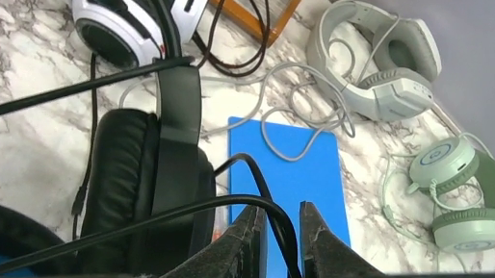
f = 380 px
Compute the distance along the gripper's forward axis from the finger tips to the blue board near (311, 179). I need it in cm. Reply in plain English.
The blue board near (311, 179) lies ahead of the gripper tips, along the gripper axis, by 22.1 cm.
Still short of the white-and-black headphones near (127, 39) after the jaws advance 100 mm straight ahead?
yes
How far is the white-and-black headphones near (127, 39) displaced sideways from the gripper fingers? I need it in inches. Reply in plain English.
The off-center distance of the white-and-black headphones near (127, 39) from the gripper centerline is 6.1 in to the left.
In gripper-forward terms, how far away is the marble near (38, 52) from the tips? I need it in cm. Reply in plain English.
Only counting the approach direction, the marble near (38, 52) is forward of the fingertip plane by 25.0 cm.
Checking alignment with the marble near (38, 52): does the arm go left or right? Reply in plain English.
Measured against the claw, the marble near (38, 52) lies left.
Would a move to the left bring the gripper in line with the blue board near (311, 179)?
no
